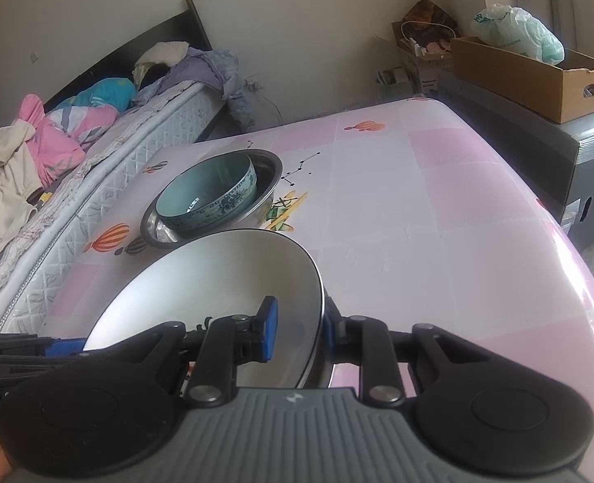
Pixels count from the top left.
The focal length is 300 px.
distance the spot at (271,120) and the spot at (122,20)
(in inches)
48.9 in
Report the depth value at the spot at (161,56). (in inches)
53.9 in
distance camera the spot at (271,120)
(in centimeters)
179.2 cm
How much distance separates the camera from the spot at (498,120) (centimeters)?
59.9 cm
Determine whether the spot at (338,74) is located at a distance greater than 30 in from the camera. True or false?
true
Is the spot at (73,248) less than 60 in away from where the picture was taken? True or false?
true
